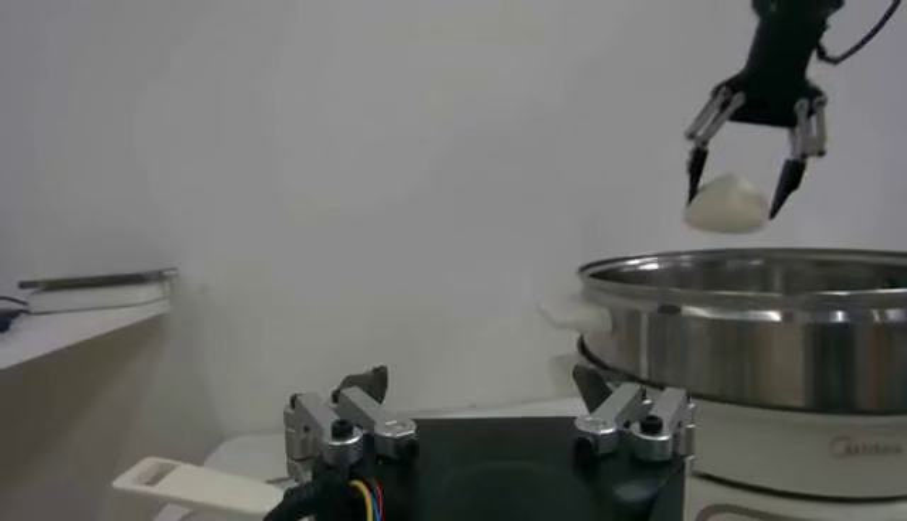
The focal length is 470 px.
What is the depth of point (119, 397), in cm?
66.1
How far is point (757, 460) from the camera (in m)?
0.285
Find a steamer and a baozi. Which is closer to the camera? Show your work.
Steamer: at (767, 333), depth ≈ 27.3 cm
Baozi: at (727, 203), depth ≈ 44.9 cm
Comparison: 27.3 < 44.9
Closer to the camera: steamer
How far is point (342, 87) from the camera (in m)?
0.623
